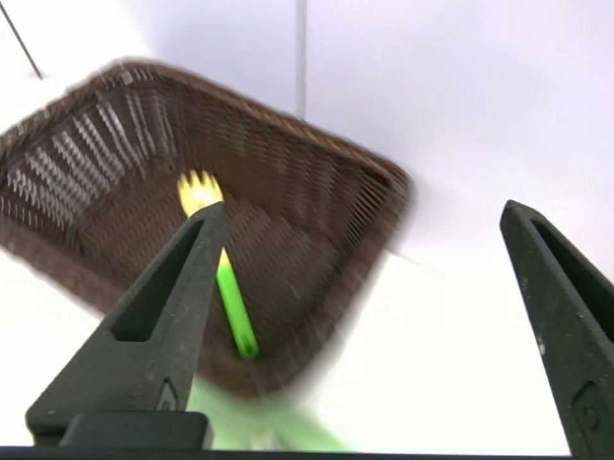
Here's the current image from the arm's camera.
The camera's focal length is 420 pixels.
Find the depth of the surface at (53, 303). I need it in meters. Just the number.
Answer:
0.359
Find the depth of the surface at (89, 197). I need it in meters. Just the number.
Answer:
0.399
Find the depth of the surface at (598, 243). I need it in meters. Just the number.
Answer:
0.263
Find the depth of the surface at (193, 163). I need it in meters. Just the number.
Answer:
0.428
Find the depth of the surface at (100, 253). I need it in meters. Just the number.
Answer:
0.374
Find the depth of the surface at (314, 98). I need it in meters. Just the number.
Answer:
0.326
